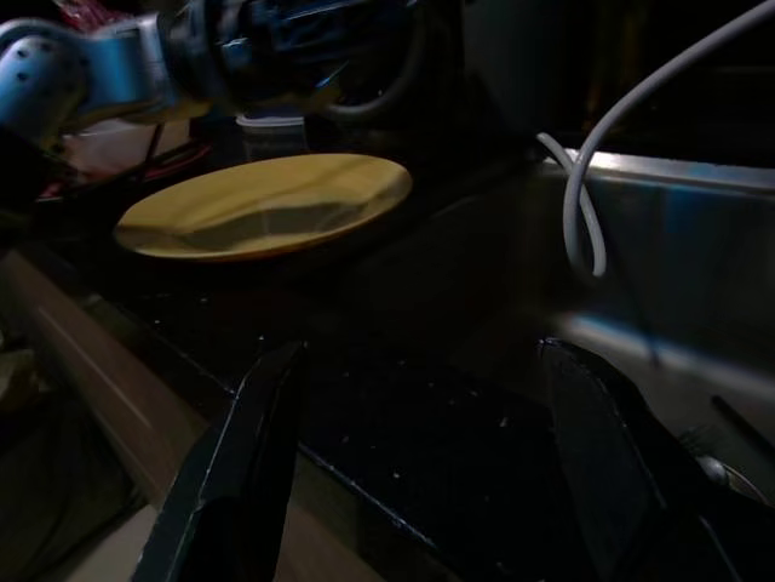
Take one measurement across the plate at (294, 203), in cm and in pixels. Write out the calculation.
True span ~ 21.7 cm
Opposite edges: (114, 235), (412, 183)
Span in the image = sqrt((412 - 114)**2 + (235 - 183)**2) = 303 px
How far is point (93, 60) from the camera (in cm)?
28.4
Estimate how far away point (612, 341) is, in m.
0.505
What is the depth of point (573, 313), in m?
0.530
